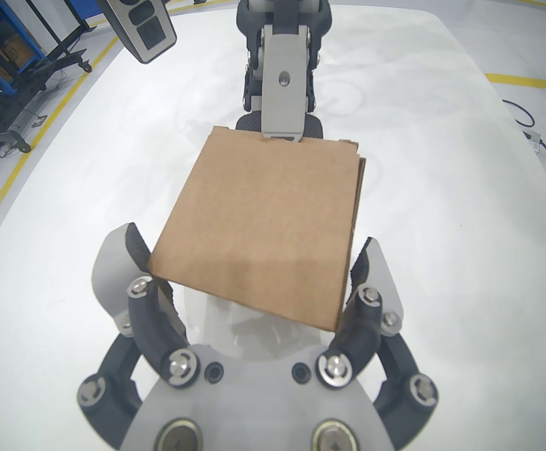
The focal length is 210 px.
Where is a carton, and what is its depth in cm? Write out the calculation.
Position in the image: (259, 221)
Endpoints: (182, 189), (350, 240)
Span in pixels = √((350 − 182)² + (240 − 189)²) = 176 px
Real span ≈ 8.6 cm
Depth = focal length × real span ÷ span in pixels = 210 × 8.6 ÷ 176 = 10.3 cm
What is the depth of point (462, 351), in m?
0.125
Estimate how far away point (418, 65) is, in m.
0.265
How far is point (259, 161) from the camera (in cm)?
11.0
